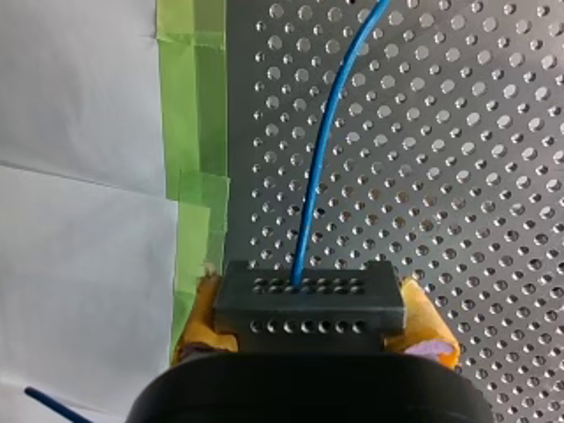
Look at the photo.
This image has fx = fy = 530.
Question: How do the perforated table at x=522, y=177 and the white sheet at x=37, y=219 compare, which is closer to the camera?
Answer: perforated table

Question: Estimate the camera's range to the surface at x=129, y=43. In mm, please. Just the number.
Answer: 393

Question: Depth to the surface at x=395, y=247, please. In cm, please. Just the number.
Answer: 40.4

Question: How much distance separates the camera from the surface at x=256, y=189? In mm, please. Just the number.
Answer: 409

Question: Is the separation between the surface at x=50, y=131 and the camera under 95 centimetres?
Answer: Yes.

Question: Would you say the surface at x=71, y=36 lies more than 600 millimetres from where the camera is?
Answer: No.

